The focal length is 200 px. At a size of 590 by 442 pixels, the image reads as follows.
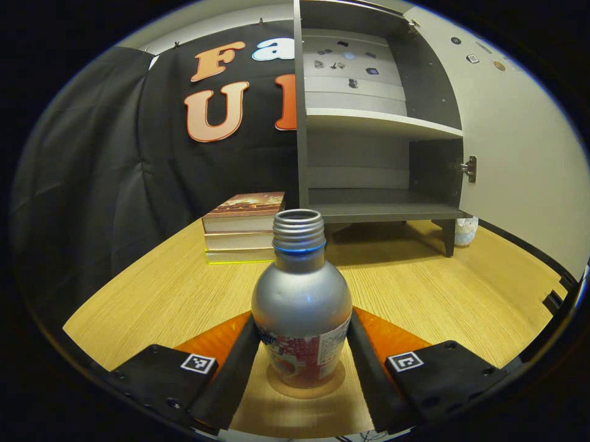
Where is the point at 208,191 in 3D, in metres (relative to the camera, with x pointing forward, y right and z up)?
(0.804, -0.386, 0.148)

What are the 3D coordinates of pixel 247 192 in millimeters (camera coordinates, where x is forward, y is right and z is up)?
(790, -195, 135)

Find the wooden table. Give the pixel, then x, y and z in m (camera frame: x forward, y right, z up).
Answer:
(154,301), at (0.273, -0.269, -0.170)

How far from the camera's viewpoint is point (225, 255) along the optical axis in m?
0.428

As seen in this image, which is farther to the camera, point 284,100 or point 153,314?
point 284,100

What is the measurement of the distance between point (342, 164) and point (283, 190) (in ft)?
0.970

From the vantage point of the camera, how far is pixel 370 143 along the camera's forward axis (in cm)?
52.2

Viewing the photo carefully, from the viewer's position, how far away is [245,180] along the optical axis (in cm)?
77.3

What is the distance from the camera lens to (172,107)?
2.193 ft

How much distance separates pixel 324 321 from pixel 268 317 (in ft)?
0.102

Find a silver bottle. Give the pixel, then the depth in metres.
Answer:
(302,301), 0.092 metres

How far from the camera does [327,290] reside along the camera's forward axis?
9.8 centimetres

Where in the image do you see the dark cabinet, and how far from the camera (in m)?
[381, 212], 0.334 m

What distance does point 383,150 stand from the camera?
20.75 inches

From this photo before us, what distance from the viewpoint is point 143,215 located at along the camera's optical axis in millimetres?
714

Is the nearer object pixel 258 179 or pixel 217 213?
pixel 217 213

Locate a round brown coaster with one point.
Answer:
[278, 388]

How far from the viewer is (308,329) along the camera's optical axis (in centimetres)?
8.9

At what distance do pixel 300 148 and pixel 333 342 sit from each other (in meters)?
0.291

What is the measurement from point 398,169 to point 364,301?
0.481m
